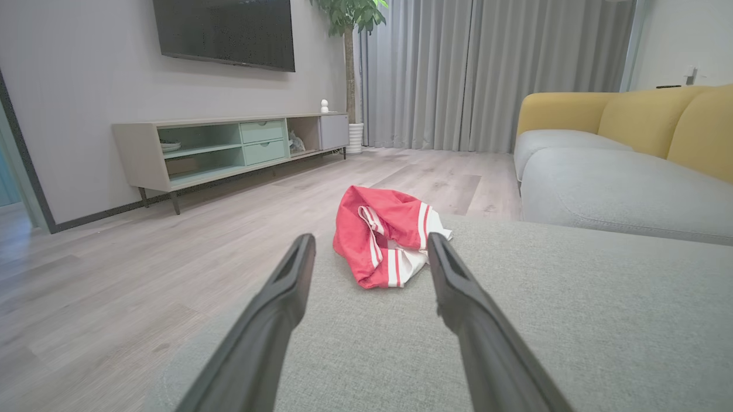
Operator: Is the point at column 445, row 125 farther from the camera than the garment seen at column 393, row 241, or is it the other way around?
Robot: The point at column 445, row 125.
Operator: Would you say the dark television seen at column 222, row 31 or the point at column 456, row 270 is farther from the camera?
Robot: The dark television seen at column 222, row 31.
Operator: Depth reading at the point at column 443, row 58?
Robot: 3.53 metres.
Operator: Does the low cabinet seen at column 229, row 148 or the tall plant seen at column 349, row 13 sit farther from the camera?
Robot: The tall plant.
Operator: Which is further off, the point at column 58, row 122 or the point at column 292, row 189?
Robot: The point at column 292, row 189.
Operator: Estimate depth: the point at column 655, row 109.
Robot: 1.47 metres.
Operator: What's the camera's distance to the point at column 267, row 86?
Robot: 2.56 metres.
Operator: Work out how far the low cabinet seen at column 229, row 148 is from the garment seen at column 393, row 241.
Robot: 1.98 metres.
